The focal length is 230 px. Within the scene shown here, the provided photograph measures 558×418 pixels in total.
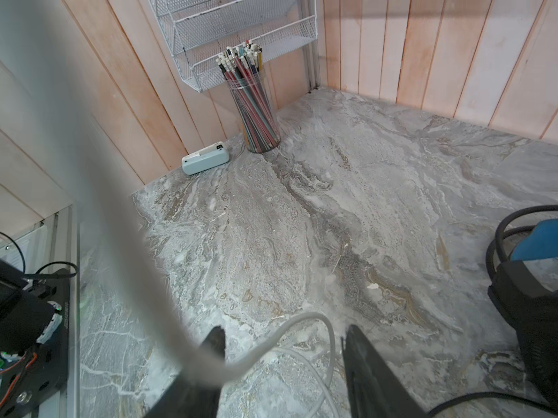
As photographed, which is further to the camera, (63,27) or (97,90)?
(97,90)

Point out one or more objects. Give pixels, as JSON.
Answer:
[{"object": "grey-white cable", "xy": [309, 315]}]

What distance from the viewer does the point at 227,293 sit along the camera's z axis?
315mm

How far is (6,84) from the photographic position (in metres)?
0.43

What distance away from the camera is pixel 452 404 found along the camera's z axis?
7.75 inches

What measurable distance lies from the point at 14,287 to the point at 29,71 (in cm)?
38.1

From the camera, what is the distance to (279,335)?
10.22 inches

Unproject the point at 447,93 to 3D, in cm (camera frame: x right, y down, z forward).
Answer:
(35.2, -22.5, 47.6)

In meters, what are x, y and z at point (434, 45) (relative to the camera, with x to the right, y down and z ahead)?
(0.310, -0.305, 0.454)

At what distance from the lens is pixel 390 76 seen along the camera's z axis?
21.88 inches

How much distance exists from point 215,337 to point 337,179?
35.9 centimetres

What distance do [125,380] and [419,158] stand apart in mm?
512

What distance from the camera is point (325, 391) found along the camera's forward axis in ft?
0.73

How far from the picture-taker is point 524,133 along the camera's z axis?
0.41 metres

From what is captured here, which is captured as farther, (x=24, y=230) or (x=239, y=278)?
(x=24, y=230)

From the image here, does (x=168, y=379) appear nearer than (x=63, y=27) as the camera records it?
Yes

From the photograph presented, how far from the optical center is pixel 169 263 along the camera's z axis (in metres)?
0.37

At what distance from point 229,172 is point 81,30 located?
0.37 meters
